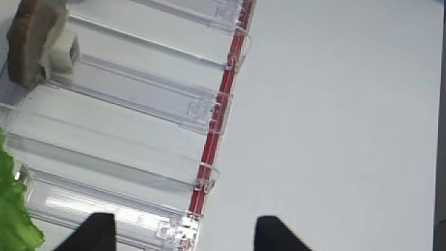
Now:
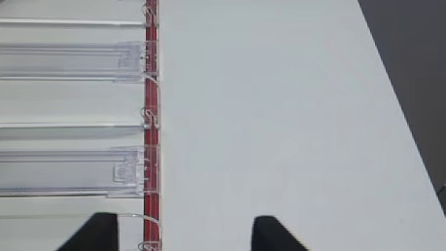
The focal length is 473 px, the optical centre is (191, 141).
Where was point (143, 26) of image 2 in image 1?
[222, 67]
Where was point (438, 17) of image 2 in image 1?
out of view
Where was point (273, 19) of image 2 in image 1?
[349, 96]
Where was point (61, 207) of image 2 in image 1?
hidden
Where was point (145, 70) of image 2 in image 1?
[211, 123]
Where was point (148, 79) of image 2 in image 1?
[211, 132]
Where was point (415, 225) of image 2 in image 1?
out of view
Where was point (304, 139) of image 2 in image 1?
[333, 243]
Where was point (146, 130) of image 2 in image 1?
[195, 191]
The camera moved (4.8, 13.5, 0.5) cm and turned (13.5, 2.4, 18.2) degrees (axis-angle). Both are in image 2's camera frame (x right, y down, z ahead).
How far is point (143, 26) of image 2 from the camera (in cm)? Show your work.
In image 1: (222, 67)
Lens distortion: small
Without the rotation = (222, 67) rotated by (-13.5, -2.4, -18.2) degrees = (195, 175)
Shift in y = 175 - 26 = 149 px
Pixels from centre = 175 - 141 = 34 px
Depth = (focal length · move down - pixels from centre · move ahead) / shift = (473 · 13.5 - 34 · 0.5) / 149 = (6385.5 - 17) / 149 = 6368.5 / 149 = 42.7 cm
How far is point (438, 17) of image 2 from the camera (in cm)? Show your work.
In image 1: out of view, so can't triangulate
Depth by eye ≈ 63.2 cm
